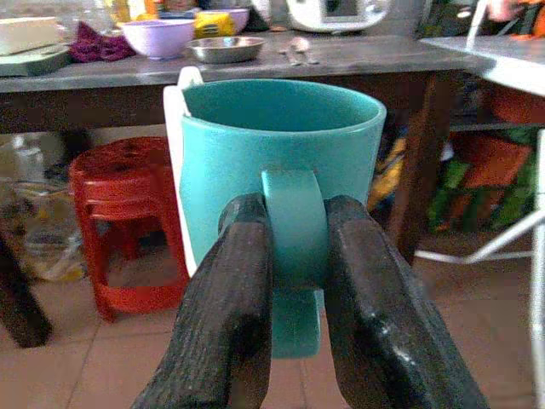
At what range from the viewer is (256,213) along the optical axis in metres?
0.08

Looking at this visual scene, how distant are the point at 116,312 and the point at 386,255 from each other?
44.68 inches

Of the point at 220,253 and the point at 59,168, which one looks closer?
the point at 220,253

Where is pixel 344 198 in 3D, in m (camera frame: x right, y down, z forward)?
(0.019, 0.000, 0.092)

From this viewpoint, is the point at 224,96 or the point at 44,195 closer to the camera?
the point at 224,96

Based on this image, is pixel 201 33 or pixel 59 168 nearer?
pixel 201 33

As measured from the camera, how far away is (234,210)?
0.282 ft

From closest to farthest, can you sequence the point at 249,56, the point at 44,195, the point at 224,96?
the point at 224,96
the point at 249,56
the point at 44,195

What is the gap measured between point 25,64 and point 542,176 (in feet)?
3.49

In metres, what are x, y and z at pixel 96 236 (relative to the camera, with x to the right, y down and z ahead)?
(-0.455, 0.097, 0.892)

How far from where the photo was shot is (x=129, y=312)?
1.04 meters

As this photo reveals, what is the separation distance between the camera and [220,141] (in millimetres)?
94

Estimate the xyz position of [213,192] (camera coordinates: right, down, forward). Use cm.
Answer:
(-1.8, -0.2, 10.6)

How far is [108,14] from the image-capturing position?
41.01 inches

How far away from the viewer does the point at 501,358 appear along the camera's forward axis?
0.87 metres

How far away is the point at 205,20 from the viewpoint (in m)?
0.85

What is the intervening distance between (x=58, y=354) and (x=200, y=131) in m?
1.09

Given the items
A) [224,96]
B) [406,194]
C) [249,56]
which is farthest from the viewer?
[406,194]

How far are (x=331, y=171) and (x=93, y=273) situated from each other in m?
0.99

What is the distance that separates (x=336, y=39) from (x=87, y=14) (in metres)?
0.77

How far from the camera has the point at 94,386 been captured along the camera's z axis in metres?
0.85

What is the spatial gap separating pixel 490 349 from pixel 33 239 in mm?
1359

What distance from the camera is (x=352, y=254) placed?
0.07 metres
